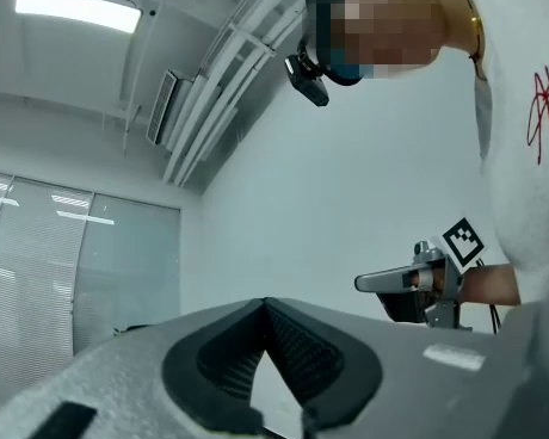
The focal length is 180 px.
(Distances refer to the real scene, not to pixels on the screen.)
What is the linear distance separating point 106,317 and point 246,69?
2.77 metres

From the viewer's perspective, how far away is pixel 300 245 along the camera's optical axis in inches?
43.27

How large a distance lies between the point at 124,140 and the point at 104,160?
0.41 m

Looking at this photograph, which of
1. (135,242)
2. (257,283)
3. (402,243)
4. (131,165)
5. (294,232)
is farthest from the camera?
(131,165)

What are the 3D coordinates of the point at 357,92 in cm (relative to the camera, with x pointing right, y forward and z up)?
(52.7, 93.1, 77.6)

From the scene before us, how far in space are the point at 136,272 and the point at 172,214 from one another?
3.004 ft

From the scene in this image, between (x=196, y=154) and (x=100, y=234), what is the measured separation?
151.3 cm

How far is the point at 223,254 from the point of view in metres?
1.77

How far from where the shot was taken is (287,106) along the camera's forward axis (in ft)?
4.68

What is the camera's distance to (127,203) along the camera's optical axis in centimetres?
185.1

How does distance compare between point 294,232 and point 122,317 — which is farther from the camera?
point 122,317

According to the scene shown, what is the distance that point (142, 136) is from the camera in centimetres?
230.4

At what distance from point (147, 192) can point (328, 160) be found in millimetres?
2291

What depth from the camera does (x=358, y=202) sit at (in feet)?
2.85

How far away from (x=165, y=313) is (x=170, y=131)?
2.15 metres

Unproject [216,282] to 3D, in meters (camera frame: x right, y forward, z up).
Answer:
(-0.604, 1.790, -0.670)

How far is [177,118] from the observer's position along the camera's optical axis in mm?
1710

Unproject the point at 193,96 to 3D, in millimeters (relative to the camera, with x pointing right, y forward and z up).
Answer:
(-785, 1475, 1245)

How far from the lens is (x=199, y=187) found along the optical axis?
271.5 cm

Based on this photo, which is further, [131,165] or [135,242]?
[131,165]

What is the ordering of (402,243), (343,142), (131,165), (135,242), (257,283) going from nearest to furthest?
1. (402,243)
2. (343,142)
3. (257,283)
4. (135,242)
5. (131,165)

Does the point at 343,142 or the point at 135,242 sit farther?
the point at 135,242

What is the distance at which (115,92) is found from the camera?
1549 millimetres
